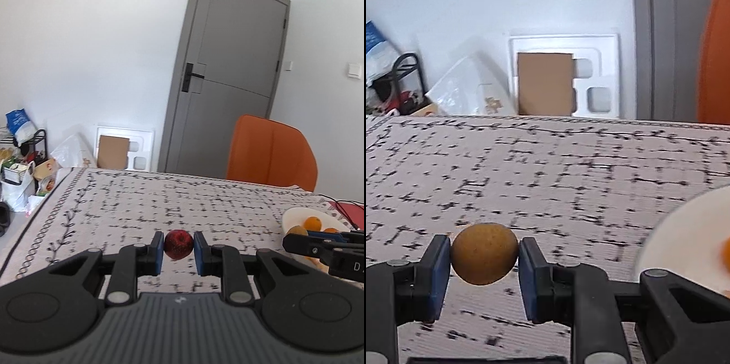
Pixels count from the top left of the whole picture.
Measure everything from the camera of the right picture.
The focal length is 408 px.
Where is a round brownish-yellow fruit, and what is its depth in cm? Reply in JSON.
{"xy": [484, 260], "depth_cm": 12.6}
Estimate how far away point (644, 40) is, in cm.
148.7
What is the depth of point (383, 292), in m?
0.08
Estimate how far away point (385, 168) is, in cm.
43.1
